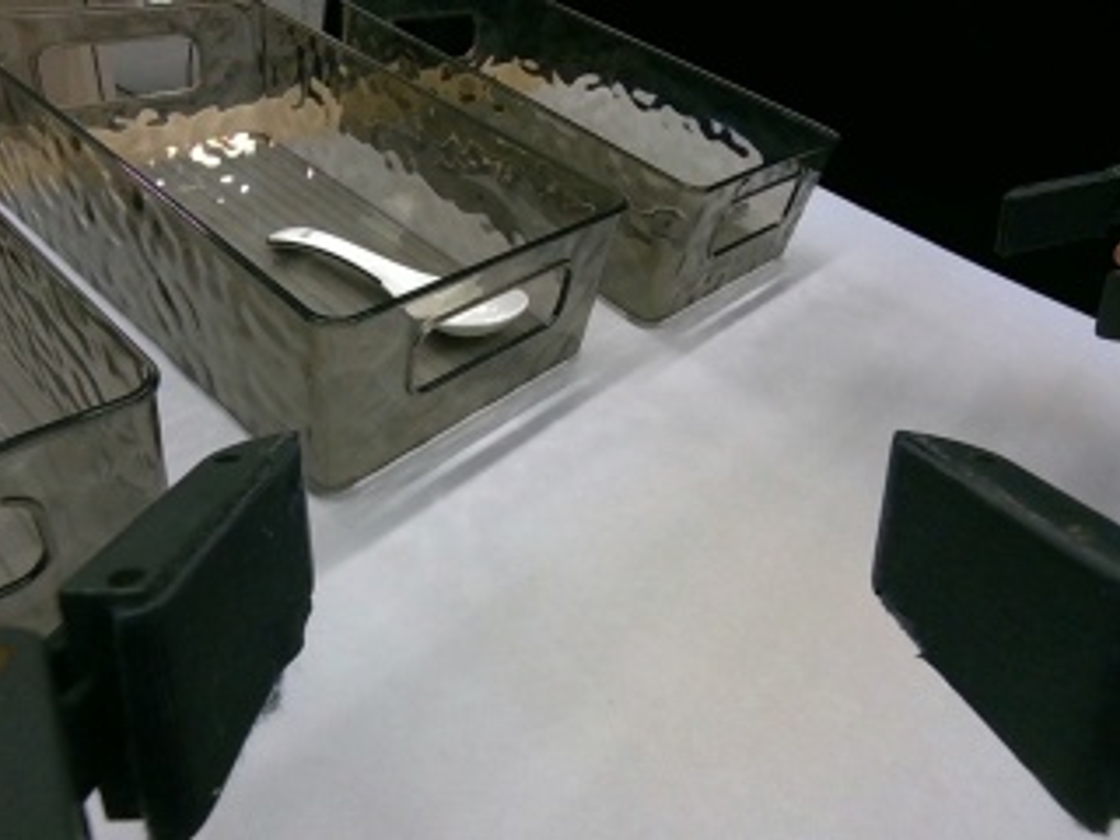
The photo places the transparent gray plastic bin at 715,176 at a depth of 0.478 meters.
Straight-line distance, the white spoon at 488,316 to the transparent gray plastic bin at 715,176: 0.232 meters.
